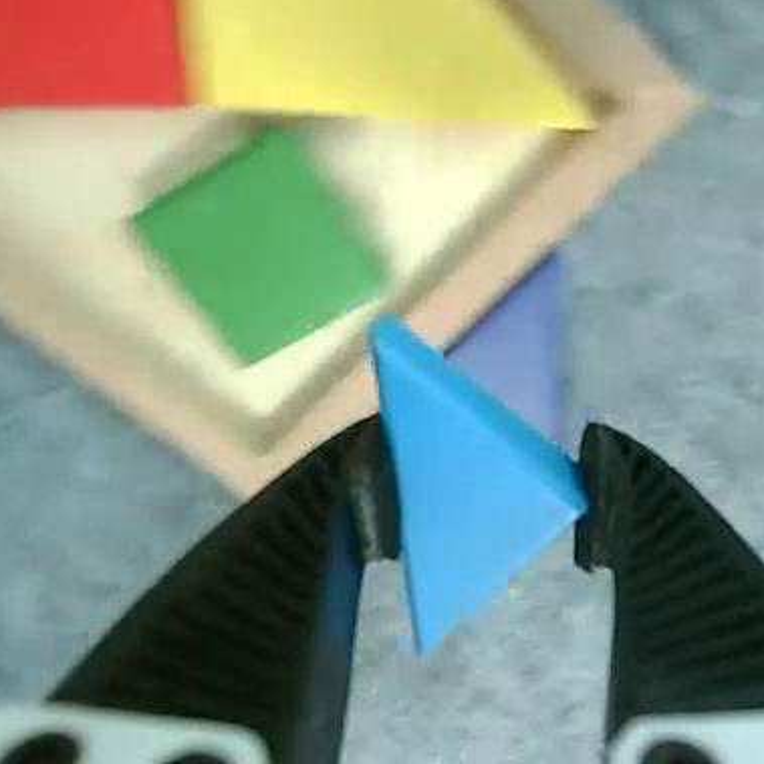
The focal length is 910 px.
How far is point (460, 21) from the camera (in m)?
0.153
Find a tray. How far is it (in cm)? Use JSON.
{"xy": [627, 140], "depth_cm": 16.1}
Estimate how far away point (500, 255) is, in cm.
16.9
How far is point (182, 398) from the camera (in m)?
0.180
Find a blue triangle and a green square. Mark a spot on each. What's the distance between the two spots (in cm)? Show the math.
Blue triangle: at (458, 450), depth ~ 11.5 cm
Green square: at (259, 246), depth ~ 16.6 cm
Offset in the image plane ~ 4.8 cm
Depth offset = 16.6 - 11.5 = 5.1 cm
Distance = sqrt(offset in the image plane**2 + depth offset**2) = sqrt(4.8**2 + 5.1**2) = 7.0 cm
